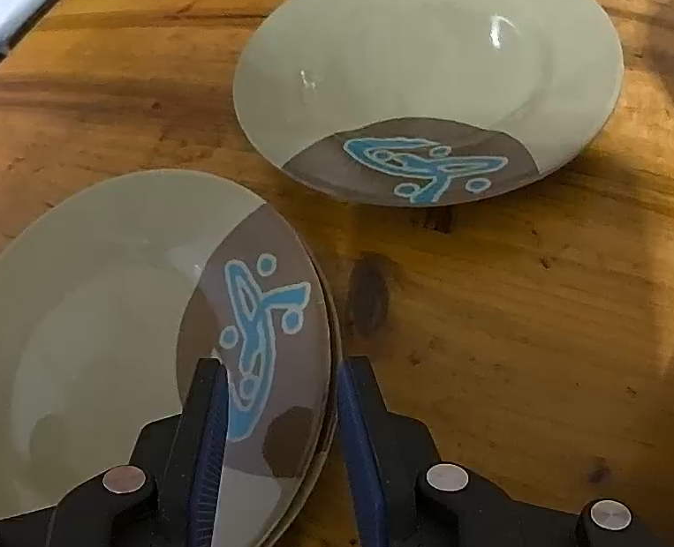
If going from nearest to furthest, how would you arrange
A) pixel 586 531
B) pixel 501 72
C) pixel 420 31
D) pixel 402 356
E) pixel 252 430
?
1. pixel 586 531
2. pixel 252 430
3. pixel 402 356
4. pixel 501 72
5. pixel 420 31

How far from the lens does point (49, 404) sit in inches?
6.43

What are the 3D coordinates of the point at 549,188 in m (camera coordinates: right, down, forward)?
(0.071, -0.027, 0.170)

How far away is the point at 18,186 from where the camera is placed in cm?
24.1

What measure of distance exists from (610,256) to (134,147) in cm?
19.9

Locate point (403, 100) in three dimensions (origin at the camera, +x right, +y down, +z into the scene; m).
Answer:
(0.025, -0.063, 0.192)

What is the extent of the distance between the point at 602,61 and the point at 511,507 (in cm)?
15.8

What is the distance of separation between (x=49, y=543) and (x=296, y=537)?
3.50 inches

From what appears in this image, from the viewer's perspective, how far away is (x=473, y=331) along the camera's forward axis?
154 mm

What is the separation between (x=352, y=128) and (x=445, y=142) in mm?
35

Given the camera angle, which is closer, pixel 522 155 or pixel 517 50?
pixel 522 155

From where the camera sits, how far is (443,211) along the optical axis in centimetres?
17.5

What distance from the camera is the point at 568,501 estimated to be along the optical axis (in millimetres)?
125

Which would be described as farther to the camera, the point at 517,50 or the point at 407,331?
the point at 517,50

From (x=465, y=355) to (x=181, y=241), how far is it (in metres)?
0.096

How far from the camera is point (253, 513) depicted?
0.391 ft

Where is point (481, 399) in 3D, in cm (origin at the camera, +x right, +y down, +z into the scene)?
(4.0, 3.5, 14.4)

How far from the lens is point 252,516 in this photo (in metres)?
0.119

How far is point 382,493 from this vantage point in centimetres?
8.1

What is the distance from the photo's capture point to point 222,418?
104 millimetres

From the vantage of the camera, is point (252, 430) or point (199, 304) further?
point (199, 304)

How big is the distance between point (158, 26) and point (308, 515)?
270 mm

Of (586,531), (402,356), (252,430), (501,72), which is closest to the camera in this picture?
(586,531)
